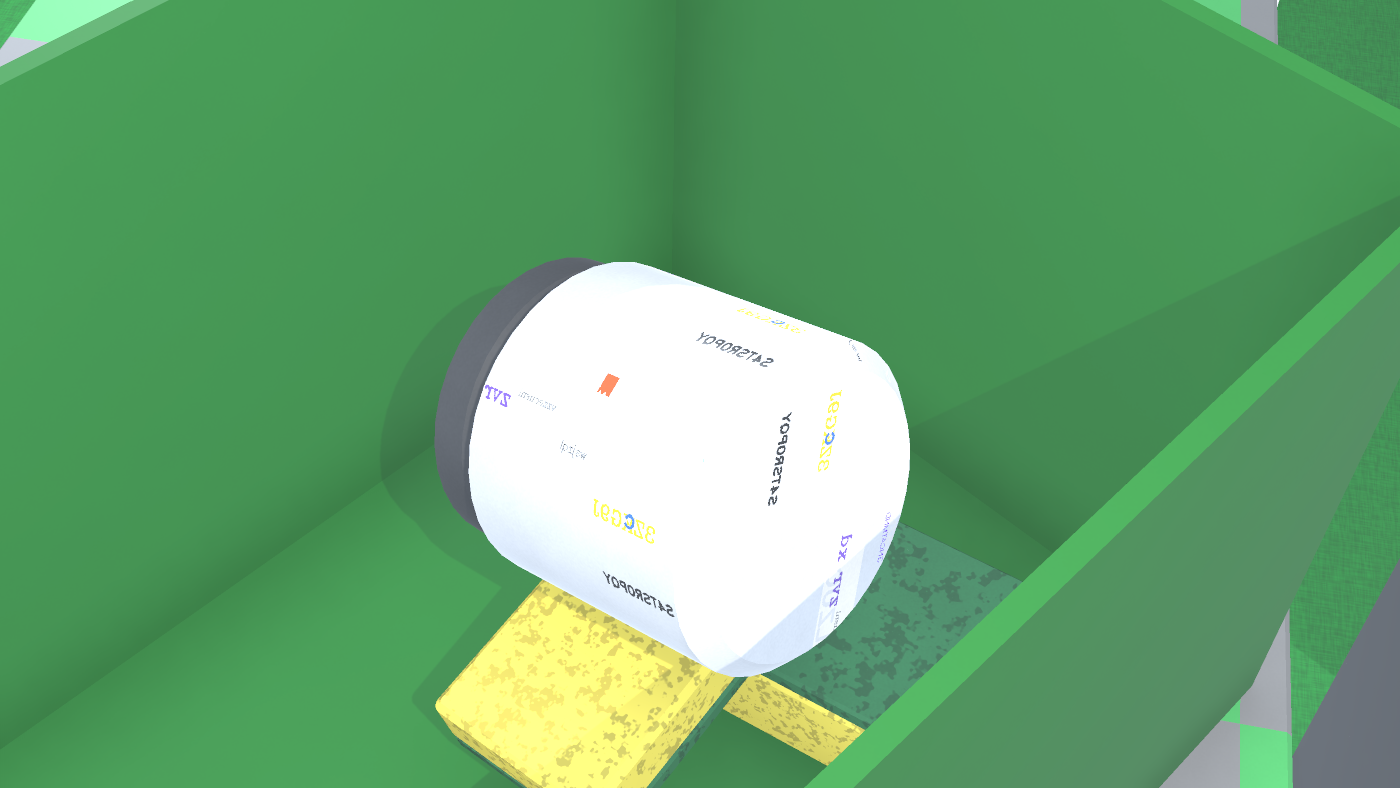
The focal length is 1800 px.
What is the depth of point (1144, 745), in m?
0.482
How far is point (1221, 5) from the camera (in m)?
0.799
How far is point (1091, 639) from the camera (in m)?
0.365
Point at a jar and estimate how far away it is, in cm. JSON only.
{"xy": [676, 457], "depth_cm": 41.7}
